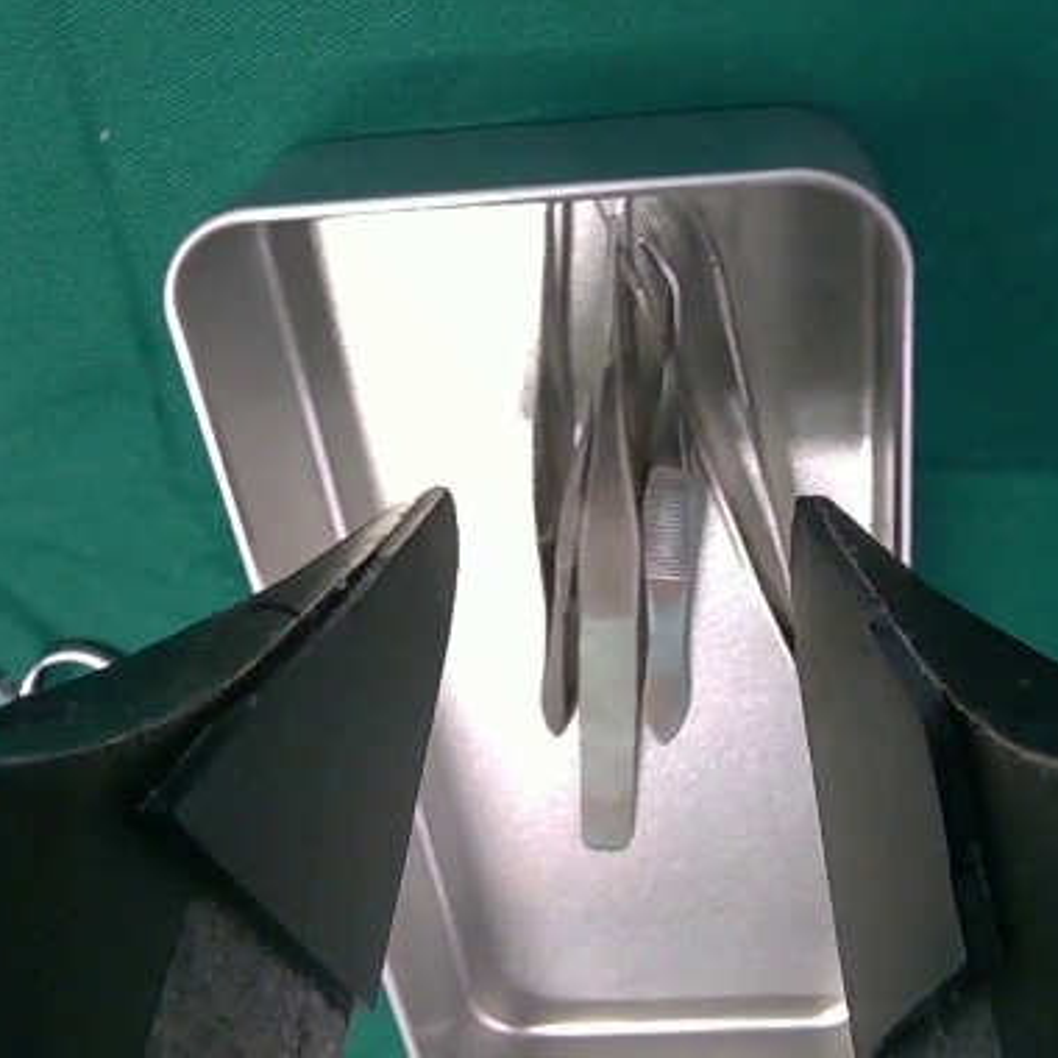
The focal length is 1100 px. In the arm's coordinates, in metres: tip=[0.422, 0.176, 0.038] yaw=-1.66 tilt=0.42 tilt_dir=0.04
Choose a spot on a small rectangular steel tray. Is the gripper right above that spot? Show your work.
Small rectangular steel tray: pixel (352, 313)
Where the gripper would land: (630, 452)
Gap right in the image ≈ -0.040 m
Gap up in the image ≈ 0.022 m
Image right, in the arm's axes = (cos(yaw), sin(yaw)) = (cos(-1.66), sin(-1.66)) = (-0.089, -0.996)
Image up, in the arm's axes = (-sin(yaw), cos(yaw)) = (0.996, -0.089)
Move = gap right · image right + gap up · image up = -0.040 · (-0.089, -0.996) + 0.022 · (0.996, -0.089) = (0.025, 0.038) m
Target = tip + move = (0.422, 0.176) + (0.025, 0.038) = (0.447, 0.214) m
Distance to move = √(0.025² + 0.038²) = 0.045 m
Lined up (within 0.02 m)? 0.045 ≥ 0.02, so no
